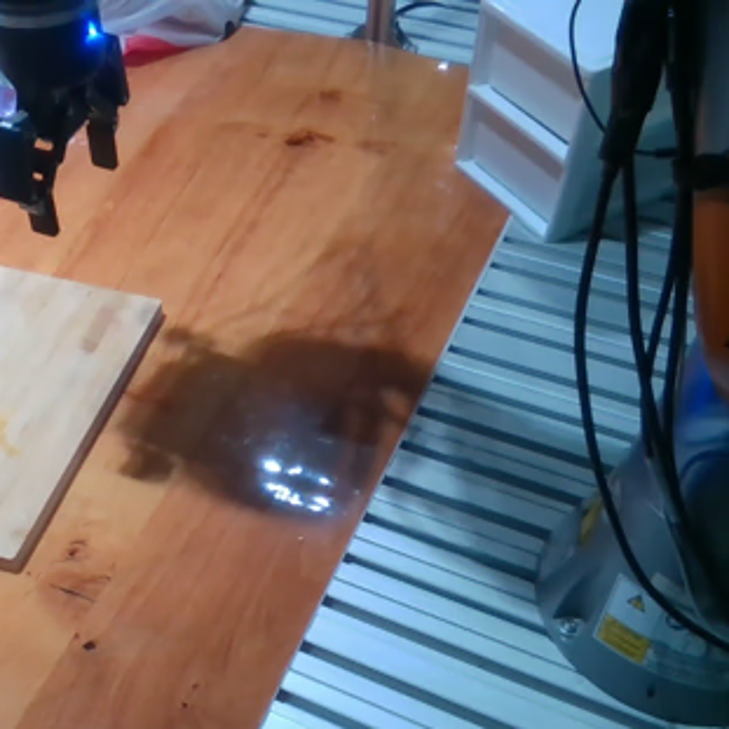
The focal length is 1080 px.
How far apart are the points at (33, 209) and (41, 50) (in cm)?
12.1
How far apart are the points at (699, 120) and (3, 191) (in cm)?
45.7
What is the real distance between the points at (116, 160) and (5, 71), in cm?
14.0
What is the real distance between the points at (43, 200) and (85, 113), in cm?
7.2
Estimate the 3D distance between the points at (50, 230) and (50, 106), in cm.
9.6
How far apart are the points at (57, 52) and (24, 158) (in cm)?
7.3
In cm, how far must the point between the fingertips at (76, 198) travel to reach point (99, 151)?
4.6
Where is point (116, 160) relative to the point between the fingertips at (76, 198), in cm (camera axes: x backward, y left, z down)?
-1.5, -3.0, -3.3
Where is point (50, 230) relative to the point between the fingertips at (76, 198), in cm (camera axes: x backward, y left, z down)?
3.4, 1.5, 3.2
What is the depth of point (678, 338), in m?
0.55
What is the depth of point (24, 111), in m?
0.74
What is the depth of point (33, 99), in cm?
73.6
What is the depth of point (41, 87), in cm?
72.8
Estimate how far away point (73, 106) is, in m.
0.76
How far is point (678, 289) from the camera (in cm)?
53.9
